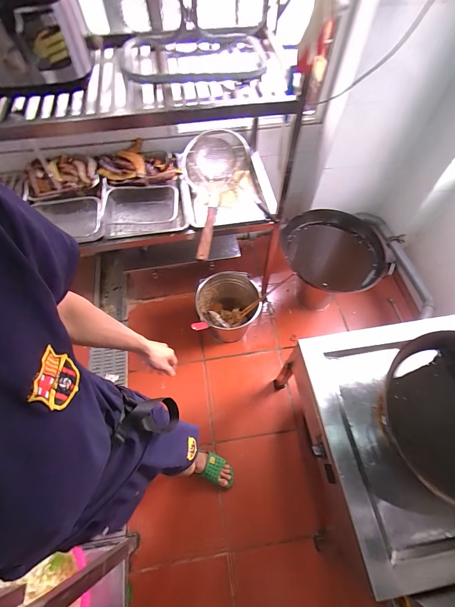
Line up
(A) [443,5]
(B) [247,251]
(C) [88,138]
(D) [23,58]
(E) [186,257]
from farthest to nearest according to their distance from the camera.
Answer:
(B) [247,251], (E) [186,257], (C) [88,138], (A) [443,5], (D) [23,58]

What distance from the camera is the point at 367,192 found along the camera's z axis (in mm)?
1663

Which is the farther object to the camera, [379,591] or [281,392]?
[281,392]

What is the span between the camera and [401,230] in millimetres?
1767

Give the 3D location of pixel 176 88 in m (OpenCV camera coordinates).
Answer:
(-0.183, -0.771, 1.087)

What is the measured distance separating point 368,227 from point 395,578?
1.331 m

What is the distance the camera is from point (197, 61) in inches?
41.81

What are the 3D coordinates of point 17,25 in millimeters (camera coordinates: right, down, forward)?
(-488, -645, 703)

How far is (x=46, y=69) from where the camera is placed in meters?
0.811

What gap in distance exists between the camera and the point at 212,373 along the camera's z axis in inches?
62.29

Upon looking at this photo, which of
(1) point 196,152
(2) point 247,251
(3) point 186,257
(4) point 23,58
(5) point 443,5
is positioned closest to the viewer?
(4) point 23,58

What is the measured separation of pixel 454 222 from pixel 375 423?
119.2 cm

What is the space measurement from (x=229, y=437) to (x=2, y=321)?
1.370 m

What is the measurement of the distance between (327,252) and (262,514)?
128.3 centimetres

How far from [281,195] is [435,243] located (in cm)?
89.1

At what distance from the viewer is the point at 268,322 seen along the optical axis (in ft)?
5.561

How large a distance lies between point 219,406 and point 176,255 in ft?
2.619

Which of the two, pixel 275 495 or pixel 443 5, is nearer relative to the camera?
pixel 443 5

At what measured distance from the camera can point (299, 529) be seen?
3.913ft

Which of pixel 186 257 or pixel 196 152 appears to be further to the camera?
pixel 186 257

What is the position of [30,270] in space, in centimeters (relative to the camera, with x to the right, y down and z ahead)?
(-16.5, -2.8, 25.4)

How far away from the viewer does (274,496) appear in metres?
1.284

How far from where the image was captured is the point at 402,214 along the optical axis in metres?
1.714
